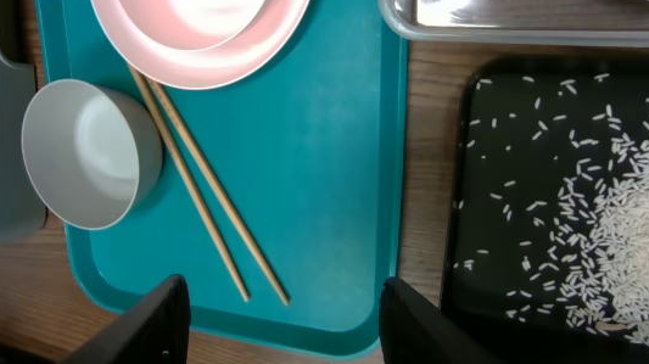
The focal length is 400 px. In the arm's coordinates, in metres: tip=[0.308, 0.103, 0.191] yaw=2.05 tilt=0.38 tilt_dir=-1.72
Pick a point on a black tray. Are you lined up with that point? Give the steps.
Black tray: pixel (542, 347)
Going straight down, the gripper lands at: (369, 147)
Gap right in the picture ≈ 0.121 m
Gap up in the picture ≈ -0.128 m
Picture right, in the arm's axes = (cos(yaw), sin(yaw)) = (cos(2.05), sin(2.05)) = (-0.461, 0.887)
Picture up, in the arm's axes = (-sin(yaw), cos(yaw)) = (-0.887, -0.461)
Move = gap right · picture right + gap up · picture up = 0.121 · (-0.461, 0.887) + (-0.128) · (-0.887, -0.461) = (0.058, 0.166) m
New position = tip + move = (0.308, 0.103) + (0.058, 0.166) = (0.366, 0.269) m
Length of the move = √(0.058² + 0.166²) = 0.176 m
Lined up (within 0.02 m)? 0.176 ≥ 0.02, so no
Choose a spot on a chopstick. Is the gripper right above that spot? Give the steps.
Chopstick: pixel (138, 77)
Going straight down, the gripper lands at: (369, 147)
Gap right in the picture ≈ -0.188 m
Gap up in the picture ≈ 0.047 m
Picture right, in the arm's axes = (cos(yaw), sin(yaw)) = (cos(2.05), sin(2.05)) = (-0.461, 0.887)
Picture up, in the arm's axes = (-sin(yaw), cos(yaw)) = (-0.887, -0.461)
Move = gap right · picture right + gap up · picture up = -0.188 · (-0.461, 0.887) + 0.047 · (-0.887, -0.461) = (0.045, -0.188) m
New position = tip + move = (0.308, 0.103) + (0.045, -0.188) = (0.353, -0.085) m
Length of the move = √(0.045² + (-0.188)²) = 0.193 m
Lined up (within 0.02 m)? 0.193 ≥ 0.02, so no
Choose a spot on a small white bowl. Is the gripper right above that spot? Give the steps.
Small white bowl: pixel (89, 135)
Going straight down, the gripper lands at: (369, 147)
Gap right in the picture ≈ -0.250 m
Gap up in the picture ≈ -0.006 m (measured parallel to the ground, though from here the point appears above the landing spot)
Picture right, in the arm's axes = (cos(yaw), sin(yaw)) = (cos(2.05), sin(2.05)) = (-0.461, 0.887)
Picture up, in the arm's axes = (-sin(yaw), cos(yaw)) = (-0.887, -0.461)
Move = gap right · picture right + gap up · picture up = -0.250 · (-0.461, 0.887) + (-0.006) · (-0.887, -0.461) = (0.121, -0.219) m
New position = tip + move = (0.308, 0.103) + (0.121, -0.219) = (0.429, -0.116) m
Length of the move = √(0.121² + (-0.219)²) = 0.250 m
Lined up (within 0.02 m)? 0.250 ≥ 0.02, so no
